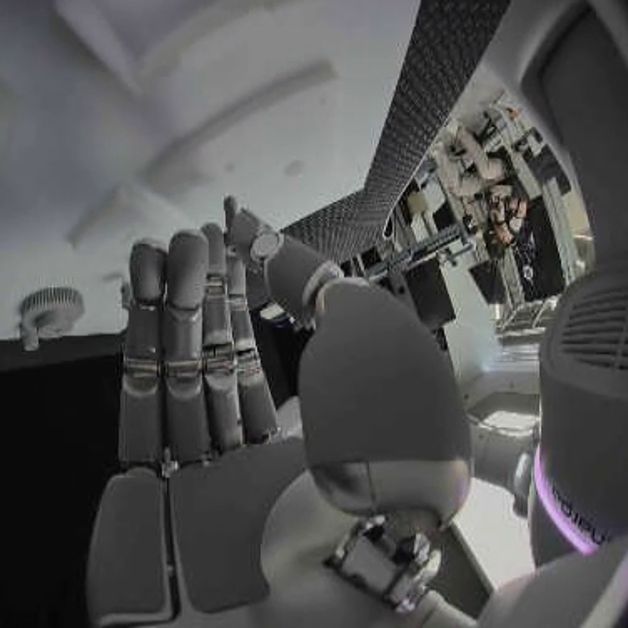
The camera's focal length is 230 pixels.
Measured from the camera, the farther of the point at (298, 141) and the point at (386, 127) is the point at (386, 127).
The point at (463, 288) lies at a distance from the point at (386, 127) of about 371.3 cm.
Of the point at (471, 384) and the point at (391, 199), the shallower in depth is the point at (391, 199).
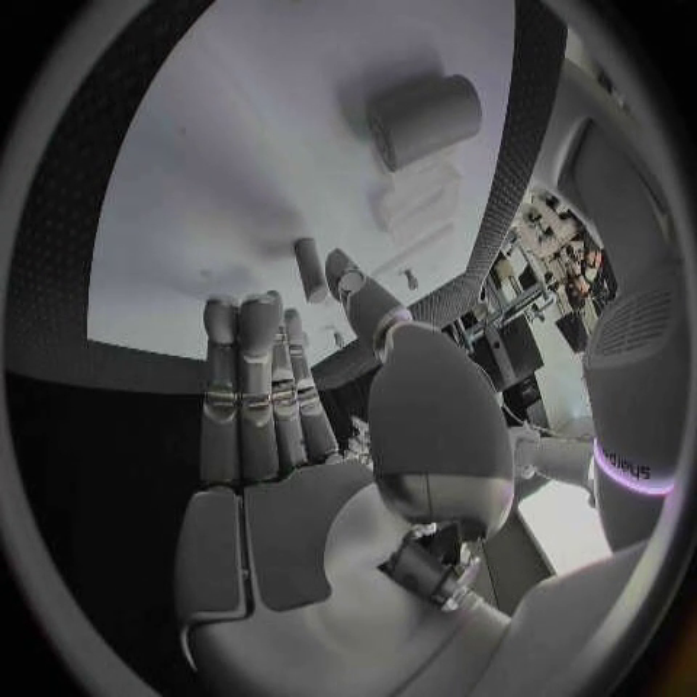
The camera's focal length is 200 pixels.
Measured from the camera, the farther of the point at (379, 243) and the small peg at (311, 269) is the point at (379, 243).
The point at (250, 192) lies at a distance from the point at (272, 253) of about 4.6 cm.
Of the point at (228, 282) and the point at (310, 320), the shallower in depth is the point at (228, 282).
